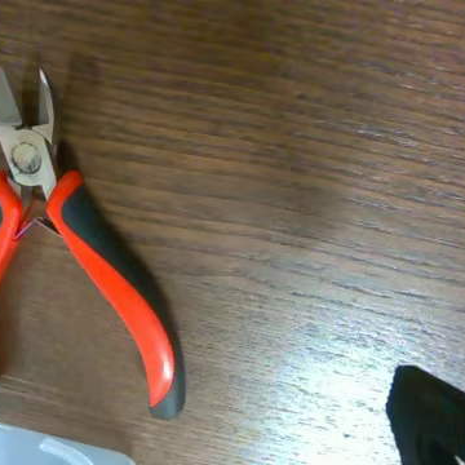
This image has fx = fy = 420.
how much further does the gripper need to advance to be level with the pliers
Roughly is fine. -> 34mm
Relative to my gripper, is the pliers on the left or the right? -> Left
